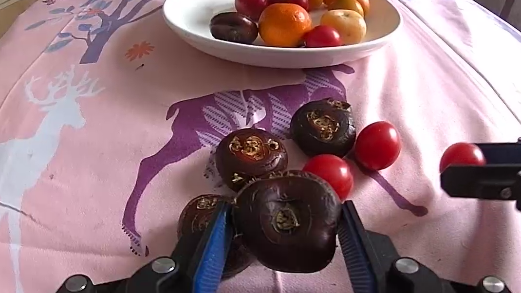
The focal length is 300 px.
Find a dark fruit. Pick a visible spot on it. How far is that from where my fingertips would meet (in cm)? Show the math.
Where the fingertips would meet: pixel (283, 213), depth ≈ 13.1 cm
Dark fruit: pixel (287, 215), depth ≈ 10.9 cm
Ahead = object depth - fingertip depth = 10.9 - 13.1 = -2.2 cm
Right of the fingertips ≈ 0.1 cm
Down from the fingertips ≈ -0.5 cm
Total distance = √(ahead² + right² + down²) = √((-2.2)² + 0.1² + (-0.5)²) = 2.3 cm
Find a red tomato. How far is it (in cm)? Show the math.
Pixel: (379, 143)
Opposite edges: (357, 160), (398, 132)
Apparent span = √((398 - 357)² + (160 - 132)²) = 50 px
Real span ≈ 3.1 cm
Depth = focal length · real span / apparent span = 300 · 3.1 / 50 = 18.6 cm
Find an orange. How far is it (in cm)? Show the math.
Pixel: (284, 25)
Opposite edges: (258, 25), (312, 25)
Apparent span = 312 - 258 = 54 px
Real span ≈ 4.6 cm
Depth = focal length · real span / apparent span = 300 · 4.6 / 54 = 25.6 cm
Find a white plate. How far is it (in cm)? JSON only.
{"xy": [189, 7], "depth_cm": 30.7}
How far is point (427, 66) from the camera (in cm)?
28.5
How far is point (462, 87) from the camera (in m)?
0.260
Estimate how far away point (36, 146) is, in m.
0.177
